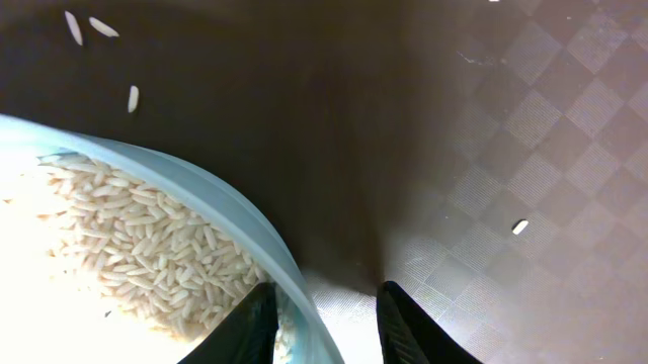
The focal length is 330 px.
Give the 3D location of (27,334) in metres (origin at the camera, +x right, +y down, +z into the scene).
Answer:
(-0.088, 0.045, 0.096)

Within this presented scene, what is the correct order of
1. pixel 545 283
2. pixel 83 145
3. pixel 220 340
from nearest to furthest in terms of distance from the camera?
1. pixel 220 340
2. pixel 83 145
3. pixel 545 283

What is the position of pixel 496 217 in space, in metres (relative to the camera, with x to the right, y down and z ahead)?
(0.050, 0.010, 0.096)

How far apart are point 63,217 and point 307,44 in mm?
80

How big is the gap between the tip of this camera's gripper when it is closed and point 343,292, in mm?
8

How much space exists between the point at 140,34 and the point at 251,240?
0.189 feet

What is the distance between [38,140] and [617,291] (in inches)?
6.84

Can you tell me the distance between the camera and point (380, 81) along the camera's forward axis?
0.279ft

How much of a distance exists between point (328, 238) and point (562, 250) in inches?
2.83

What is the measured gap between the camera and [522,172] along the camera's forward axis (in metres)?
0.09

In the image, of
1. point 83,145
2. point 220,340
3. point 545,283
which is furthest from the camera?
point 545,283

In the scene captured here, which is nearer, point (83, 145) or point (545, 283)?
point (83, 145)

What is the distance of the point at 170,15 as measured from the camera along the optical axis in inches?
3.12

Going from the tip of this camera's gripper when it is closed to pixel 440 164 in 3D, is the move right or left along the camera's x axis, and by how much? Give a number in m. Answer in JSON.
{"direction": "right", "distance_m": 0.033}

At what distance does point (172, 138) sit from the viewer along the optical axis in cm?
8.6

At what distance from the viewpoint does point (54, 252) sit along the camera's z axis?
91 mm

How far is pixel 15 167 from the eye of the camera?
0.09 m

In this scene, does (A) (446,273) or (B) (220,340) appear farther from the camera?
(A) (446,273)

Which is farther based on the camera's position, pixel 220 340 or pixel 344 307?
pixel 344 307

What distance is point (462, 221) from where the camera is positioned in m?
0.10

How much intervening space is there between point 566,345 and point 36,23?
178mm

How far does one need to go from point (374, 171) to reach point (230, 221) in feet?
0.13

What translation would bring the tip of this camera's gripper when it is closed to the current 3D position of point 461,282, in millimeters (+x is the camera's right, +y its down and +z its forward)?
(42, -3, 5)

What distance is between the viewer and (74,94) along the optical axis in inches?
3.26

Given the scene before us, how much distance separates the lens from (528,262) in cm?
10.0

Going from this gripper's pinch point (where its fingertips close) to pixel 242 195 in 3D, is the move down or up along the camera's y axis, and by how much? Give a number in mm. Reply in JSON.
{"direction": "up", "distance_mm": 30}

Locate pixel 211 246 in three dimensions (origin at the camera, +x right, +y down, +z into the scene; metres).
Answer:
(-0.032, 0.018, 0.091)
